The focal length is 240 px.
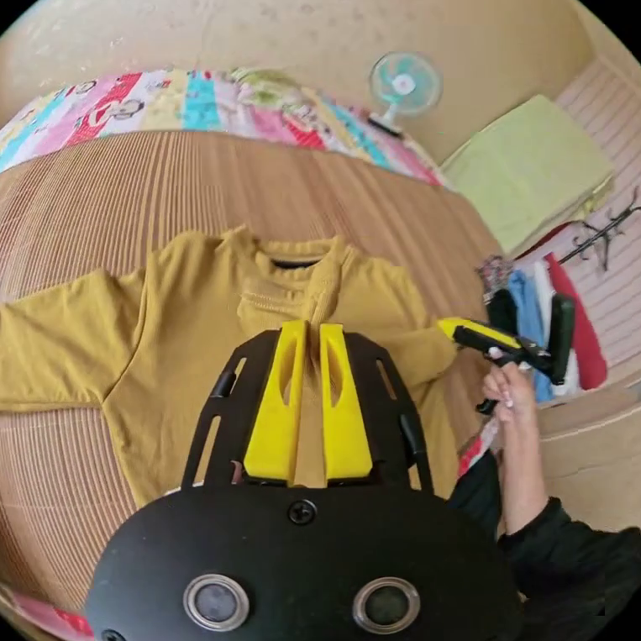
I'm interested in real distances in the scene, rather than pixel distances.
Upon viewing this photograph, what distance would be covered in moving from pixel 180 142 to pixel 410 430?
0.57 m

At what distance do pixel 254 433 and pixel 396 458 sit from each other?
0.04 meters

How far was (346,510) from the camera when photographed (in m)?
0.04

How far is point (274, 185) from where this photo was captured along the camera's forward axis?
39.9 cm

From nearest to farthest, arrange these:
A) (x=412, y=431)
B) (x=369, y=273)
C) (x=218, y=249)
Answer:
(x=412, y=431) → (x=218, y=249) → (x=369, y=273)

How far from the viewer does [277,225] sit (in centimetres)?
35.8

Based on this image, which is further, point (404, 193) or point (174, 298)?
point (404, 193)

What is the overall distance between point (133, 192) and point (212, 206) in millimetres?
133

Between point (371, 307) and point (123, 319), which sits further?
point (371, 307)

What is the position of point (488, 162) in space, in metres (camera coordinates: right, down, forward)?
(1.245, -1.169, 1.253)

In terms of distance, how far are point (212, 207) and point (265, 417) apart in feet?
1.15

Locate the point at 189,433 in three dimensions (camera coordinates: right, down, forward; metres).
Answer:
(-0.124, 0.106, 0.188)

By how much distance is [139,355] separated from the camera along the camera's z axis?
0.610 feet

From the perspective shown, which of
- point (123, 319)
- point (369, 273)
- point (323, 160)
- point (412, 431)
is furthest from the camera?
point (323, 160)

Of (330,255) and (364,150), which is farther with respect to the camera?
(364,150)

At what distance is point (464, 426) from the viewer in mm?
341

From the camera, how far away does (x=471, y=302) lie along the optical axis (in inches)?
20.44

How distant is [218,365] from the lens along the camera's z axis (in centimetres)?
22.8

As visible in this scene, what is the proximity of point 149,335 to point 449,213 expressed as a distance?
0.89 metres

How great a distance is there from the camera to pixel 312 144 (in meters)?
0.54

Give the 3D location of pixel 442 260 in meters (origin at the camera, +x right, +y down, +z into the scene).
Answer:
(0.305, -0.152, 0.538)

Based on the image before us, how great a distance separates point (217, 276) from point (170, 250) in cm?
6.4

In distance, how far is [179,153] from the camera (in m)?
0.33
